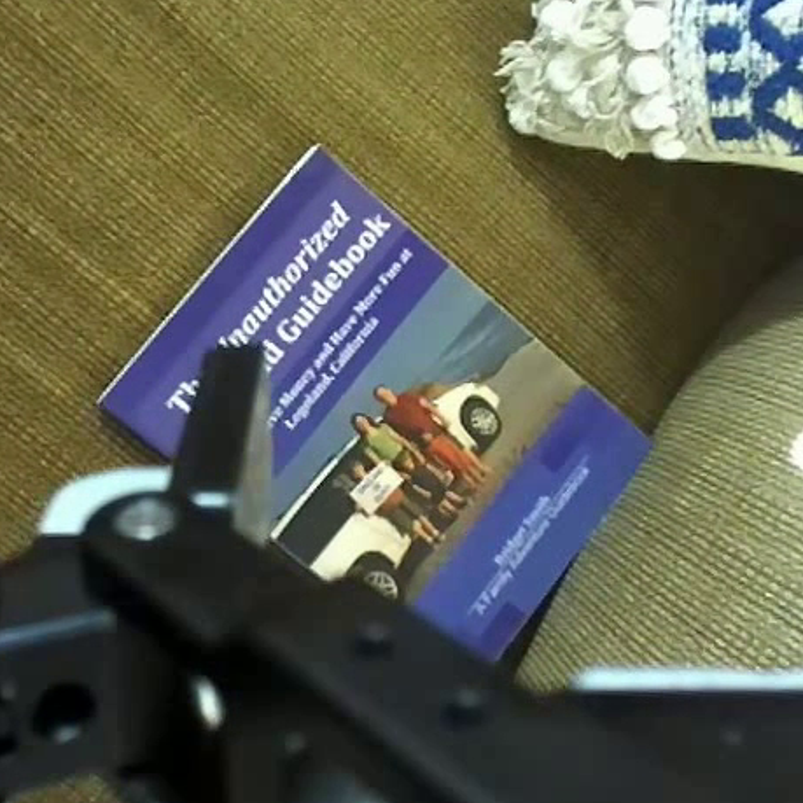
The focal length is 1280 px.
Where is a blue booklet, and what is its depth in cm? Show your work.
Location: (460, 453)
Edge pixels: (206, 273), (561, 573)
Span in pixels = sqrt((561 - 206)**2 + (573 - 273)**2) = 465 px
True span ~ 22.8 cm
Distance = focal length * true span / span in pixels = 1280 * 22.8 / 465 = 62.8 cm
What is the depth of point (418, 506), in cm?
61.4
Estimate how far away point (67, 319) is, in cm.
58.0
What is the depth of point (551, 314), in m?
0.64
